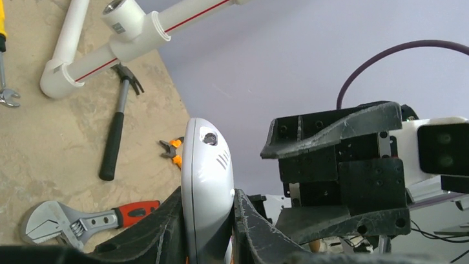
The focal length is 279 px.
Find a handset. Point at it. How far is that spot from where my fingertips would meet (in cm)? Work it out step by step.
Where the fingertips would meet: pixel (211, 193), depth ~ 14.8 cm
Handset: pixel (208, 177), depth ~ 9.8 cm
Forward = object depth - fingertip depth = 9.8 - 14.8 = -5.0 cm
Right of the fingertips ~ 0.2 cm
Down from the fingertips ~ -1.4 cm
Straight-line distance = sqrt(forward**2 + right**2 + down**2) = sqrt((-5.0)**2 + 0.2**2 + (-1.4)**2) = 5.2 cm
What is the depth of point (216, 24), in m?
0.73
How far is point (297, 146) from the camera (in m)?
0.18
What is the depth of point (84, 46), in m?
0.46
